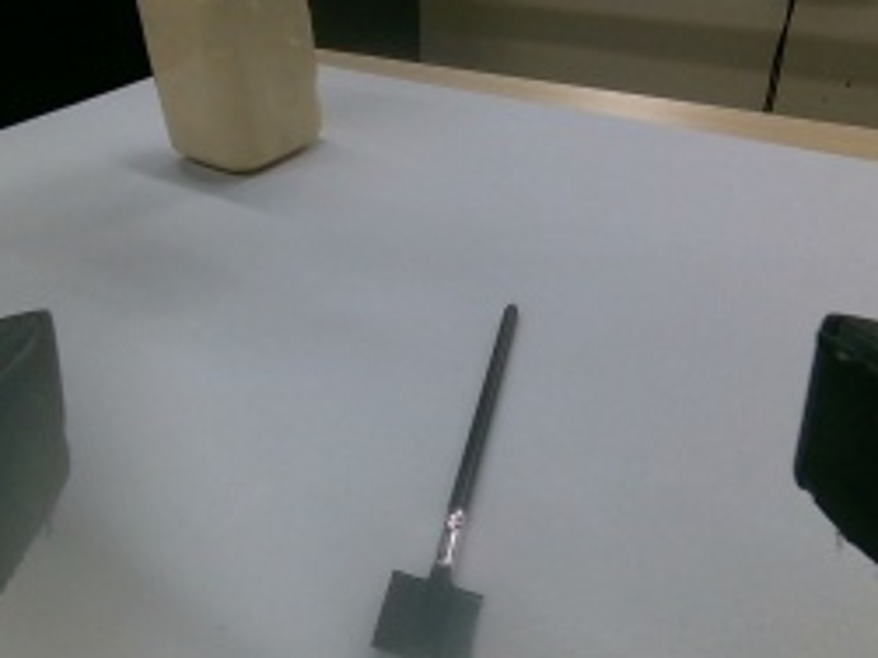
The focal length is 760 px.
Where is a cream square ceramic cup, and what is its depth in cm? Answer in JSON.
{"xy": [222, 15], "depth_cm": 42.0}
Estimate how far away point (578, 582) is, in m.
0.206
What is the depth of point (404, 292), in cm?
34.1
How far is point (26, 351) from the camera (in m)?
0.079
